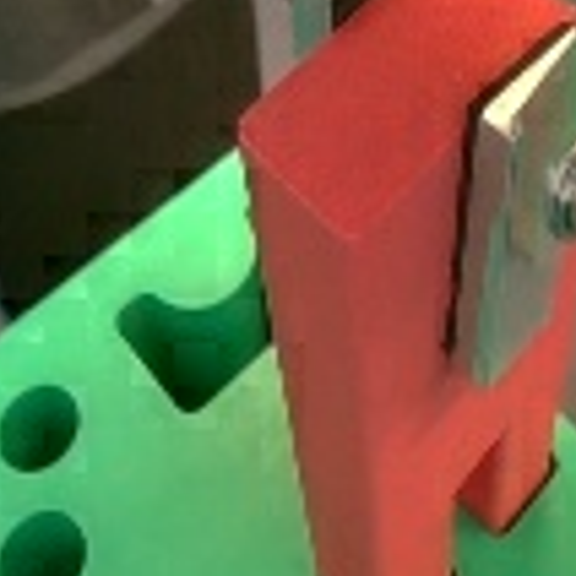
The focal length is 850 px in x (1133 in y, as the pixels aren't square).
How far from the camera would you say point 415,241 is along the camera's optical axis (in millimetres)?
123

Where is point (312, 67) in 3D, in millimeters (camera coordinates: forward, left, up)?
(129, -4, 24)

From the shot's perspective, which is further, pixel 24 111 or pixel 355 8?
pixel 24 111

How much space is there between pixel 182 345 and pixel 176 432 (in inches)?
1.33

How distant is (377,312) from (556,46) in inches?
1.46

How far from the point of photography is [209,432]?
0.23 m

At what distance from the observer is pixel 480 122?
0.12 meters

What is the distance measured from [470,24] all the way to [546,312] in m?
0.04

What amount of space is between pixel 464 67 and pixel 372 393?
0.04 metres

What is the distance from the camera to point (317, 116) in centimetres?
12.5

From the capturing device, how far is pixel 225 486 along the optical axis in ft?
0.72

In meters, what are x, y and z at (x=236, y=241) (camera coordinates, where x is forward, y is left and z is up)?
(0.261, 0.015, 0.010)

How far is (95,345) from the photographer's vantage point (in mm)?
247

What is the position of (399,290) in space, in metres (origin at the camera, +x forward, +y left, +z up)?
(0.126, -0.017, 0.000)

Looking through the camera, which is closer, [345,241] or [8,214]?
[345,241]

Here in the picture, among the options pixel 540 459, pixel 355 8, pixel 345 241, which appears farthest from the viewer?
pixel 540 459

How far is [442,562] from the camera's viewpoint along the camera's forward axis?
0.603ft

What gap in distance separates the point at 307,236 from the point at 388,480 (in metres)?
0.04

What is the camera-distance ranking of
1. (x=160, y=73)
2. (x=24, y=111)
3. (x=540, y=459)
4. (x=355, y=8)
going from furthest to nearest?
(x=160, y=73)
(x=24, y=111)
(x=540, y=459)
(x=355, y=8)

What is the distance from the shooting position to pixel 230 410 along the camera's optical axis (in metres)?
0.23

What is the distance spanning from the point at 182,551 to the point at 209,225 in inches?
3.27

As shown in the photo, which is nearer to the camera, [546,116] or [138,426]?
[546,116]

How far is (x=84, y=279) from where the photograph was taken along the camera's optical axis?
0.850ft
